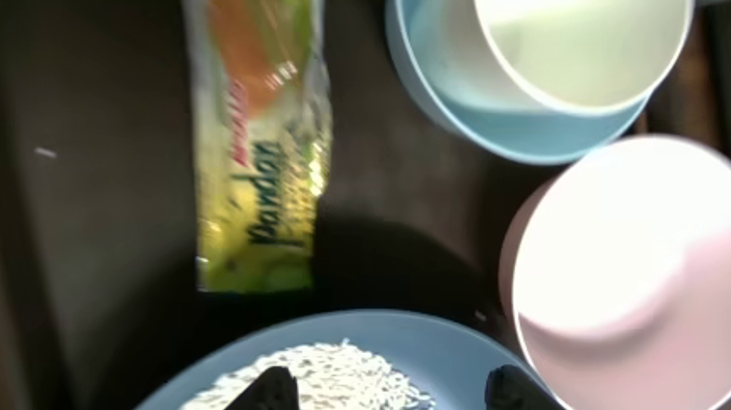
<question>What's the distance to the loose rice at x=348, y=402 from the camera position? [mm] Number only.</question>
<answer>230</answer>
<question>What distance is the green-and-orange wrapper at x=257, y=110 from the camera at? [mm] Number only.</question>
<answer>207</answer>
<question>Ranking the white bowl at x=645, y=285 and the point at x=68, y=306 by distance from the camera, which comes out farther?</question>
<answer>white bowl at x=645, y=285</answer>
